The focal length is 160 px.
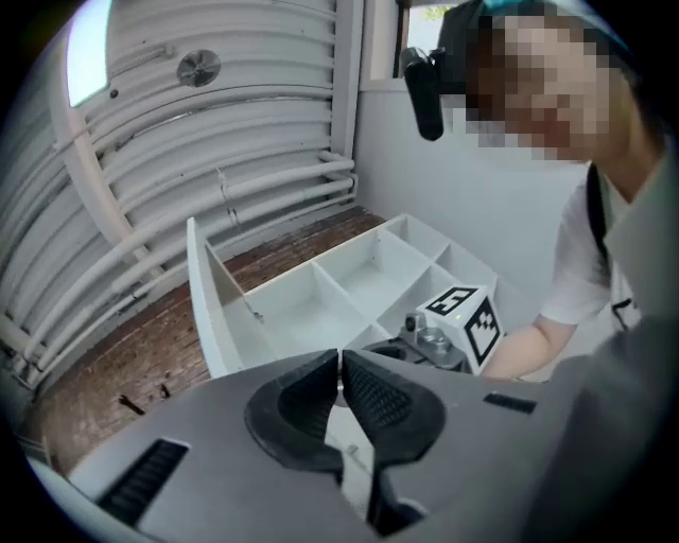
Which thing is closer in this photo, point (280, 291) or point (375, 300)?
point (280, 291)

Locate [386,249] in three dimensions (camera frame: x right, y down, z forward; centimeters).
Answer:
(25.6, -11.7, 83.2)

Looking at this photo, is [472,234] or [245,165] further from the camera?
[245,165]

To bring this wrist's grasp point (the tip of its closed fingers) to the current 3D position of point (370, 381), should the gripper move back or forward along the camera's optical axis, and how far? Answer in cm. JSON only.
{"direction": "back", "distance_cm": 3.4}

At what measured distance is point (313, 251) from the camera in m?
1.141

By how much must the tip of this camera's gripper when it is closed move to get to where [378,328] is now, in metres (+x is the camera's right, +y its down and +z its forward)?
(0.105, 0.110, 0.329)

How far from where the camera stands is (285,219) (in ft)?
3.756

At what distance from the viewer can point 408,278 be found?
0.790 m

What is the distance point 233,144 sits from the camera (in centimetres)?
85.2

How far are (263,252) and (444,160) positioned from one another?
1.424m

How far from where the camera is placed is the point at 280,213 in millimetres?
1158

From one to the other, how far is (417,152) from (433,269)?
0.908 metres

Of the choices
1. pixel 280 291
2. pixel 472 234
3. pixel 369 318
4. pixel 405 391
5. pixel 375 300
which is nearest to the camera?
pixel 405 391

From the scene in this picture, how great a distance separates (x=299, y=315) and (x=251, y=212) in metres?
0.728

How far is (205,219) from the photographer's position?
76.9 centimetres

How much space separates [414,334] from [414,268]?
62.6 cm

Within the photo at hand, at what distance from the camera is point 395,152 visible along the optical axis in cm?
105.3

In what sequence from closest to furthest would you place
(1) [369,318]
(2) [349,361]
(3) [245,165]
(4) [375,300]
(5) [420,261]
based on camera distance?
(2) [349,361]
(1) [369,318]
(5) [420,261]
(4) [375,300]
(3) [245,165]

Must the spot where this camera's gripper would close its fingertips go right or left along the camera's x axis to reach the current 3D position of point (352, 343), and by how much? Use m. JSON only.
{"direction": "right", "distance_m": 0.031}

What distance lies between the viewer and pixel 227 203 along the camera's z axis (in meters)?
0.859

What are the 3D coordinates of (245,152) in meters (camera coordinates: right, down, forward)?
(-0.697, -0.898, 0.941)

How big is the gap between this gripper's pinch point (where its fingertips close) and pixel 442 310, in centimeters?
12.9

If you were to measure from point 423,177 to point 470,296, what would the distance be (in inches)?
47.67

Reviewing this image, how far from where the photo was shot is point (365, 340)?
1.402ft

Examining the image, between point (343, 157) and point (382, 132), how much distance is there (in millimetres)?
402

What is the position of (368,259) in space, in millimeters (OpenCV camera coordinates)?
(178, -73, 938)

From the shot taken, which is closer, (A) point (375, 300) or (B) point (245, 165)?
(A) point (375, 300)
